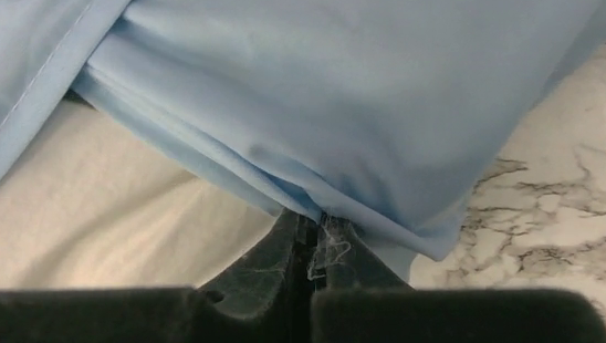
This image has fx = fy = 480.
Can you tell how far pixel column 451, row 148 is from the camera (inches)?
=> 6.0 in.
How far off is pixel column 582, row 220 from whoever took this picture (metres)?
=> 0.217 m.
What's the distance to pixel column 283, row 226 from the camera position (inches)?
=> 4.5 in.
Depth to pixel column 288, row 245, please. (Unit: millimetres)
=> 101 mm.
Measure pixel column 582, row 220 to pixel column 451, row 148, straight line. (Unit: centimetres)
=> 10.9 cm.
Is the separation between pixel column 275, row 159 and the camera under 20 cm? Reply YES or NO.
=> YES.
